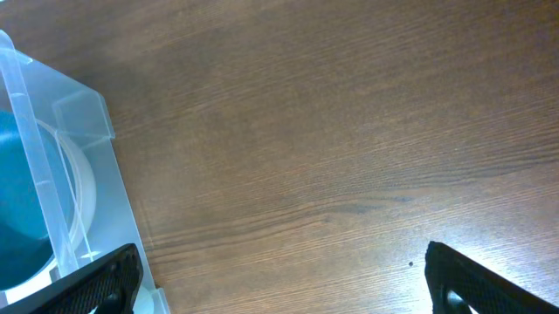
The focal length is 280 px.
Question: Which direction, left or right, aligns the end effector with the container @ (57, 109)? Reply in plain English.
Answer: In the photo, the container @ (57, 109) is found to the left of the gripper.

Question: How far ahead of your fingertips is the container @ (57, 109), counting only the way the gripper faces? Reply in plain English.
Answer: Ignoring sideways offset, the container @ (57, 109) is ahead of the fingertips along the gripper's pointing direction by 212mm.

